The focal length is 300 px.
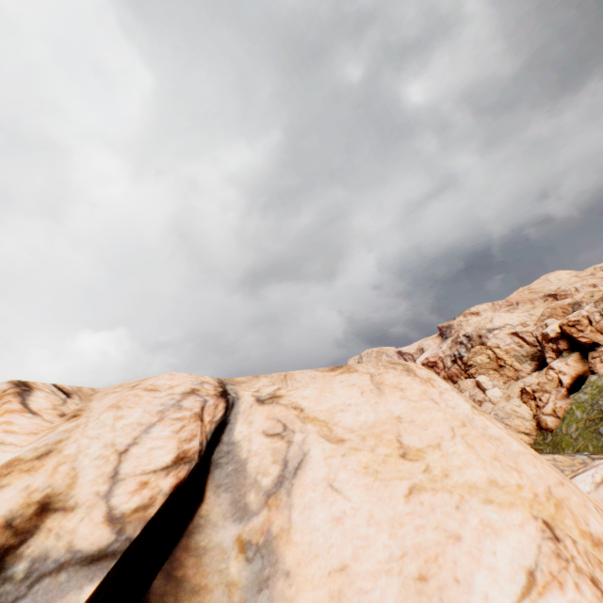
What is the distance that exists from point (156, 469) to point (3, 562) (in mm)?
1747

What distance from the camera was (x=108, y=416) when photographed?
504 centimetres

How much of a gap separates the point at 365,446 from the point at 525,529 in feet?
9.49

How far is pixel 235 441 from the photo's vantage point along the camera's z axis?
6.29 m

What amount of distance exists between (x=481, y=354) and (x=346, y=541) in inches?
2025

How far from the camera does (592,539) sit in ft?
17.0

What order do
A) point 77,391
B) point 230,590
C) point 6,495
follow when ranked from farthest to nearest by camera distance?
point 77,391, point 230,590, point 6,495

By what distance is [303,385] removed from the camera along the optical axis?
8180 millimetres

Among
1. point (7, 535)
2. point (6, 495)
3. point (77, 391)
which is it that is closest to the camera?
point (7, 535)

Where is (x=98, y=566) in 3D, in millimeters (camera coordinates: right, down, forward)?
(-2300, 3005, 3416)

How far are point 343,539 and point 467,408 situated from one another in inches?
202

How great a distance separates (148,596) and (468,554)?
4.73 m

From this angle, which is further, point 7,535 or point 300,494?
point 300,494

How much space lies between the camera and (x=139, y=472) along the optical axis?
4.53 meters

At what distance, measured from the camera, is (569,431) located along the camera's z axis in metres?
30.1

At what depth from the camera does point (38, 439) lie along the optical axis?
432 centimetres

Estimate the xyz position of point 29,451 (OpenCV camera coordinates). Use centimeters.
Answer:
(-357, 197, 396)

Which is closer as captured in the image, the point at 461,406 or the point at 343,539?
the point at 343,539

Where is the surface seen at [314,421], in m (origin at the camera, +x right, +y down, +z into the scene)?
(0.29, 2.74, 6.88)

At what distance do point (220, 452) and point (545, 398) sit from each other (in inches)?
1681

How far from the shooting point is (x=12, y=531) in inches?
130

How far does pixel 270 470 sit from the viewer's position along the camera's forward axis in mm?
5781
